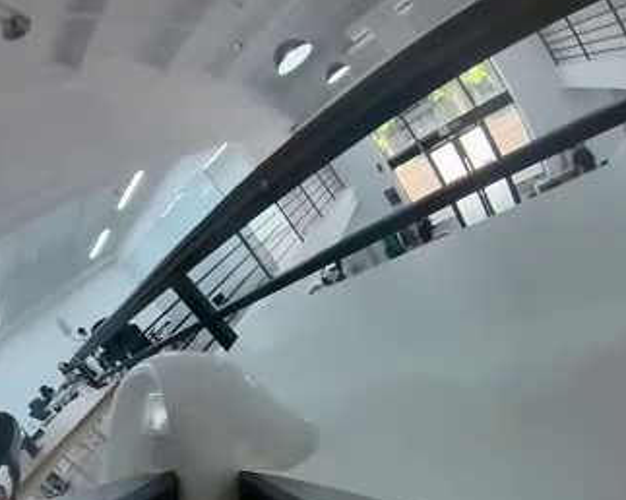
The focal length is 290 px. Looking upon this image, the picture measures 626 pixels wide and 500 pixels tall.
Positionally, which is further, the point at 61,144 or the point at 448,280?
the point at 61,144

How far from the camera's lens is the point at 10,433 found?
3.20 inches

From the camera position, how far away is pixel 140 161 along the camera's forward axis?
3306 mm

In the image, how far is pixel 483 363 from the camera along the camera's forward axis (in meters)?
0.240

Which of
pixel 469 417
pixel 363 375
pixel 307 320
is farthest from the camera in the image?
pixel 307 320

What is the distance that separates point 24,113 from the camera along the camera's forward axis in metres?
2.099

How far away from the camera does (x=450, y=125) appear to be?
663.7cm

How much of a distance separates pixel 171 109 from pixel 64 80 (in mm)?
1597

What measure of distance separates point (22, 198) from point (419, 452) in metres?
3.255

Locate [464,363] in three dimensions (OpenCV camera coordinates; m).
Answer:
(0.140, 0.091, 0.253)

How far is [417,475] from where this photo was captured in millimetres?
173

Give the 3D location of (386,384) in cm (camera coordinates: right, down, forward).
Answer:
(7.9, 12.7, 27.9)

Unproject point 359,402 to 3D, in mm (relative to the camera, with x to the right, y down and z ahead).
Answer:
(53, 145, 272)

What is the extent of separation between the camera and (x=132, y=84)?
3524mm

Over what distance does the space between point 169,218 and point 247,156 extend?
1.897 m

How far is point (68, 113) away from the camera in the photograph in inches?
101.25

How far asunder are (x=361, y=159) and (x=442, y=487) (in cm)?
789.2

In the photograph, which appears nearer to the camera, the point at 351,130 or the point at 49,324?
the point at 351,130

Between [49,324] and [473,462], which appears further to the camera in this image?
[49,324]

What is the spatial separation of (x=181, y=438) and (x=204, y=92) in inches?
228.55

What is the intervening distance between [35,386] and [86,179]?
14.511 feet

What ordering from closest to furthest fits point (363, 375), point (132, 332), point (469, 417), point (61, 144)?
point (469, 417)
point (363, 375)
point (61, 144)
point (132, 332)

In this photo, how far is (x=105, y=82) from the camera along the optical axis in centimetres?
313.5
